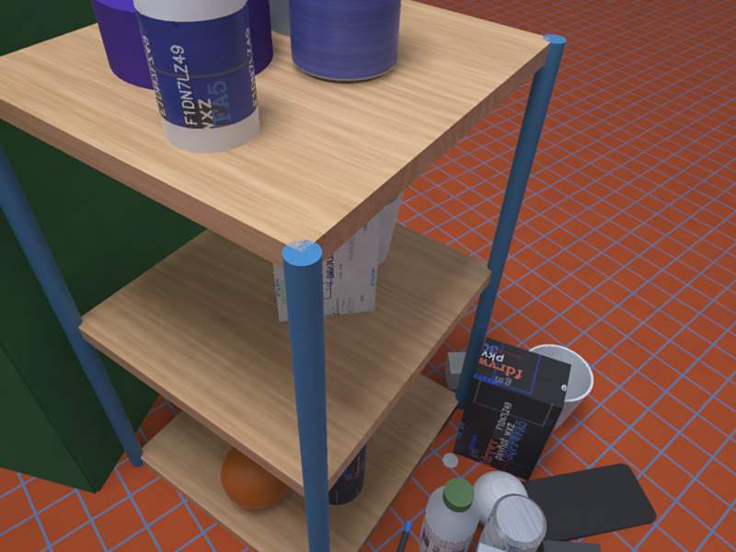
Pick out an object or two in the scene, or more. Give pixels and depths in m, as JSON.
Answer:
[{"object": "bottle", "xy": [450, 518], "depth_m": 0.580}, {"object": "box", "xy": [511, 408], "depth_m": 0.646}, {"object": "phone", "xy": [591, 502], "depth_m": 0.703}]

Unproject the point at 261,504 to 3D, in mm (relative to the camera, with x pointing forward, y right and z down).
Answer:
(641, -118, 254)

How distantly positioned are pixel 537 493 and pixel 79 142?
0.63 m

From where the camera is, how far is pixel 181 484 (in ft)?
2.27

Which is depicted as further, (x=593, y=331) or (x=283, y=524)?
(x=593, y=331)

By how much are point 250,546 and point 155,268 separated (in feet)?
1.08

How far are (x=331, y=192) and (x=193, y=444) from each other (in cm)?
54.1

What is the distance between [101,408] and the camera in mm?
668

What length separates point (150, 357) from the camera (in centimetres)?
52.1

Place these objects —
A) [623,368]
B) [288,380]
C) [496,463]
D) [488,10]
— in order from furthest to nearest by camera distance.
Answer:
[488,10] > [623,368] > [496,463] > [288,380]

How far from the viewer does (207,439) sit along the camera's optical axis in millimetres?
736

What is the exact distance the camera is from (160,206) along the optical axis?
0.71 m

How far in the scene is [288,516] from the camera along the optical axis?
2.193 feet

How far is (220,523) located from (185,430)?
5.22 inches

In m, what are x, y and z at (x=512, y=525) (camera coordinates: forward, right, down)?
(0.553, 0.139, 0.239)

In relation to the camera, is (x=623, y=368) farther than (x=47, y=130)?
Yes

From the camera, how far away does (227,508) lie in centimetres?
67.3

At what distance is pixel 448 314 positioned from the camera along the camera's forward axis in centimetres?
57.2
